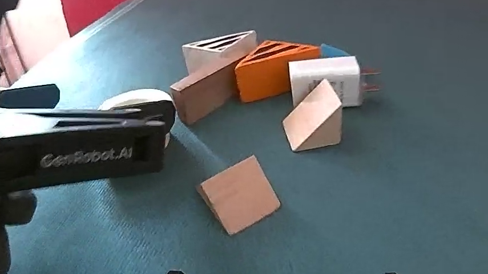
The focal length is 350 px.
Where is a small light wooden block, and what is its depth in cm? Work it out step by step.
Position in the image: (239, 196)
Endpoints: (212, 211), (268, 181)
Size in the image = √((268 − 212)² + (211 − 181)²) = 64 px
True size ≈ 3.0 cm
Distance = focal length × true size / size in the image = 350 × 3.0 / 64 = 16.4 cm
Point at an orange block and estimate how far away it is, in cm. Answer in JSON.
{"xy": [261, 75], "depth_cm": 22.6}
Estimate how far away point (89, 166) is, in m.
0.112
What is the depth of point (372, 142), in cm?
19.9
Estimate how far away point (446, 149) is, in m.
0.189
